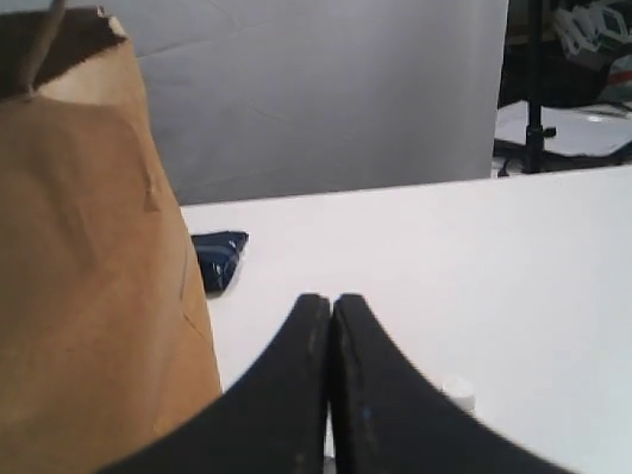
Between the spot at <387, 22> and the bag @ <62, 299>, the nearer to the camera turns out to be the bag @ <62, 299>.
Weighing the spot at <451, 27> against the spot at <426, 388> for camera distance, the nearer is the spot at <426, 388>.
The depth of the spot at <174, 291> is 23 cm.
The picture puts the spot at <594, 459> at a depth of 34 cm.
Comparing the spot at <351, 303> with the spot at <77, 155>, the object at greater depth is the spot at <77, 155>.
